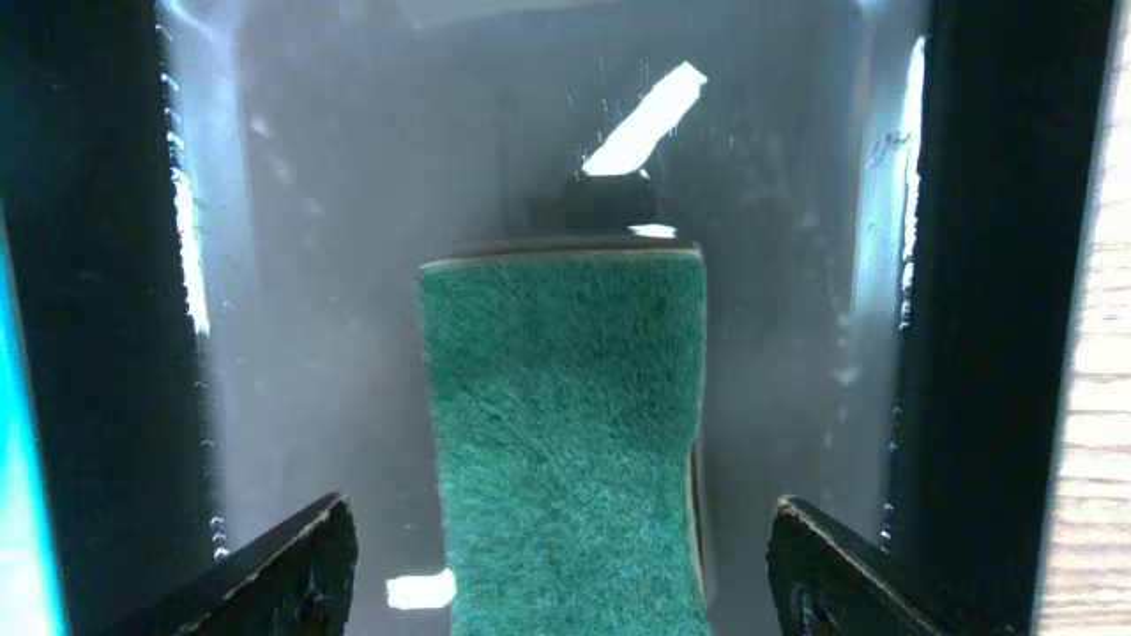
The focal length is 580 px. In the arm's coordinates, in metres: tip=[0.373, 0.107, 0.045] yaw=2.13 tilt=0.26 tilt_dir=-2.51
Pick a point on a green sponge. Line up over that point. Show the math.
Green sponge: at (562, 329)
Where the gripper would land: (561, 478)
Offset right in the picture ≈ 0.001 m
Offset up in the picture ≈ 0.029 m
Picture right, in the arm's axes = (cos(yaw), sin(yaw)) = (cos(2.13), sin(2.13)) = (-0.531, 0.848)
Picture up, in the arm's axes = (-sin(yaw), cos(yaw)) = (-0.848, -0.531)
Move = offset right × picture right + offset up × picture up = 0.001 × (-0.531, 0.848) + 0.029 × (-0.848, -0.531) = (-0.025, -0.015) m
Target = tip + move = (0.373, 0.107) + (-0.025, -0.015) = (0.348, 0.092) m
Length of the move = √((-0.025)² + (-0.015)²) = 0.029 m
Lined up before the move (within 0.02 m)? 0.029 ≥ 0.02, so no
